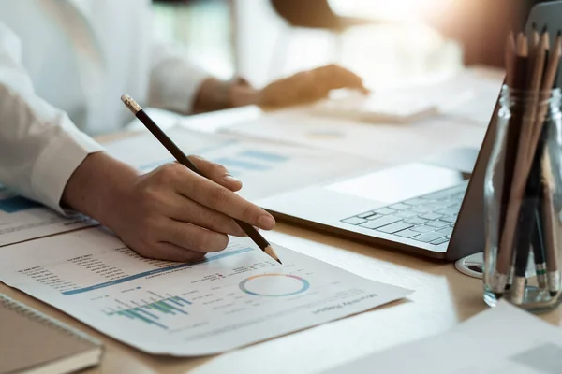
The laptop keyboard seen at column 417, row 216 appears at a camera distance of 1.046 metres.
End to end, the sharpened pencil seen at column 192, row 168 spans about 0.185 metres.
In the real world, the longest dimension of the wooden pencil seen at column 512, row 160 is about 0.181 metres.
